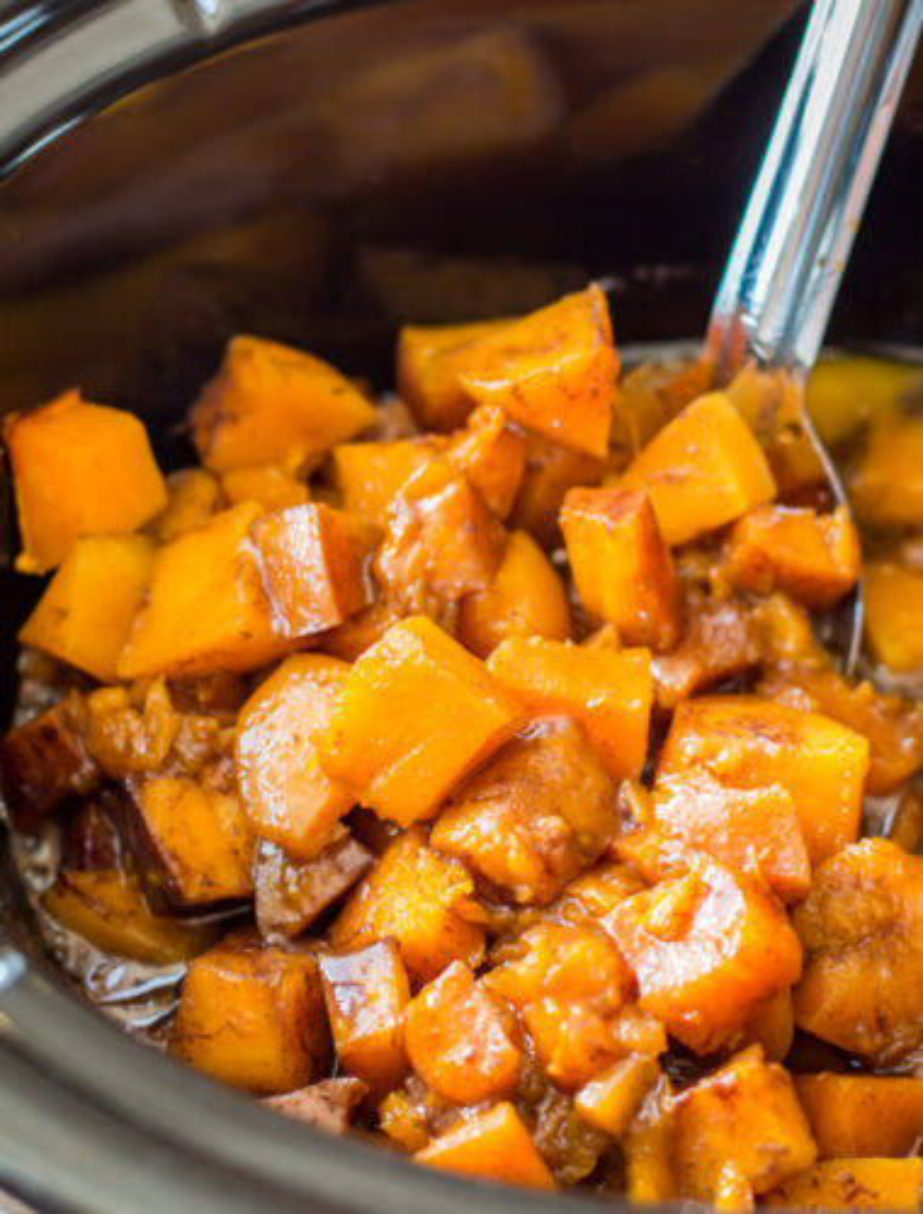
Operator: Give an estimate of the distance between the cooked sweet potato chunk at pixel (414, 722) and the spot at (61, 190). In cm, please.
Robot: 10.2 centimetres.
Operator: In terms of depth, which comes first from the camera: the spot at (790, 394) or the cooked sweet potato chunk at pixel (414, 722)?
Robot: The cooked sweet potato chunk at pixel (414, 722).
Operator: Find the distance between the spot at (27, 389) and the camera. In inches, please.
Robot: 14.0 inches.
